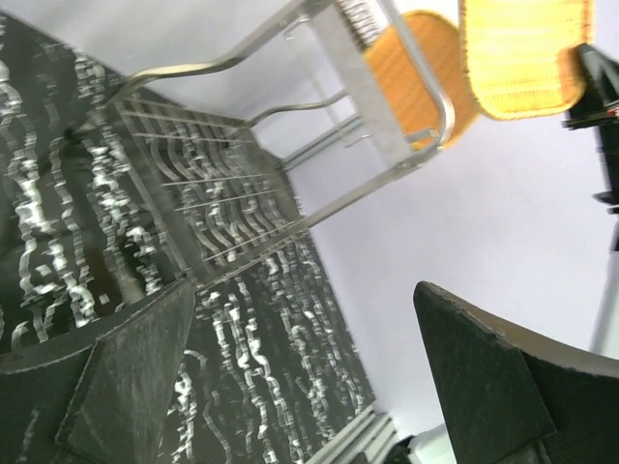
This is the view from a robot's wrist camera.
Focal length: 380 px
Seen from the camera, the spot at column 348, row 242 lies at a depth of 1025 mm.
From the viewpoint of this photo, the spot at column 105, row 449 is 82 mm away.
Seen from the camera, the spot at column 540, row 317 lies at a depth of 815 mm.
